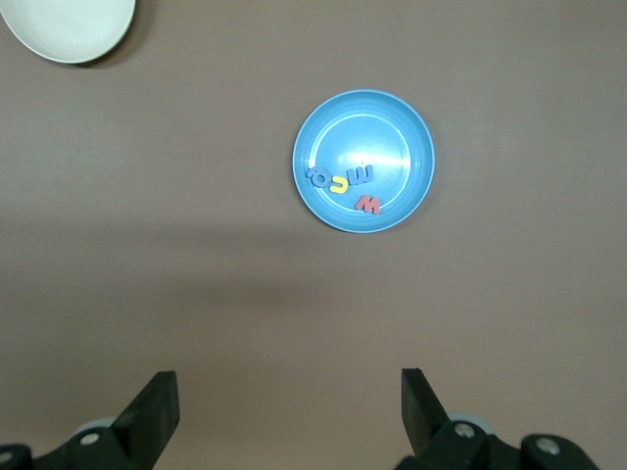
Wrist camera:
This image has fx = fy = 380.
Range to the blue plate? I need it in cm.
54.5 centimetres

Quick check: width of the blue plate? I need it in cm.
19.6 centimetres

